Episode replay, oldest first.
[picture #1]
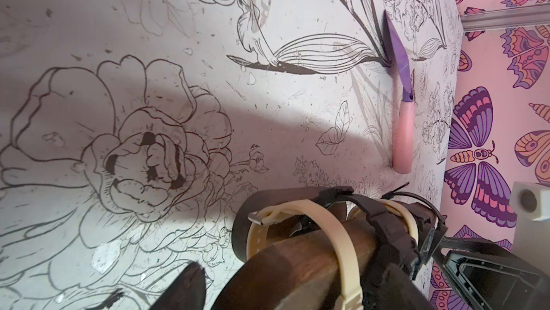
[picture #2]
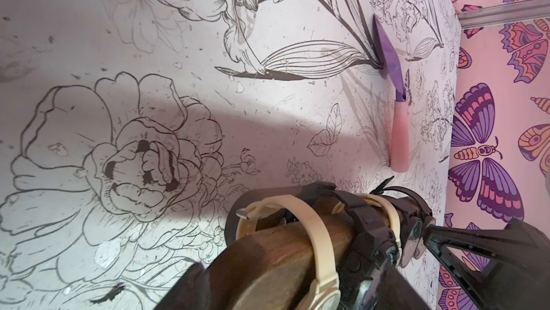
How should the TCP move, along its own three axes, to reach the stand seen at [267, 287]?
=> The end effector reaches the stand seen at [267, 287] with its fingertips after moving 11 millimeters left, 17 millimeters down and 9 millimeters forward.
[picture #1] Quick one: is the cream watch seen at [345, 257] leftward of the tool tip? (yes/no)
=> No
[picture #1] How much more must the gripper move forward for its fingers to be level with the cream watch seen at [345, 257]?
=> Moving straight along its axis, the tool tip reaches the level of the cream watch seen at [345, 257] after 9 millimeters.
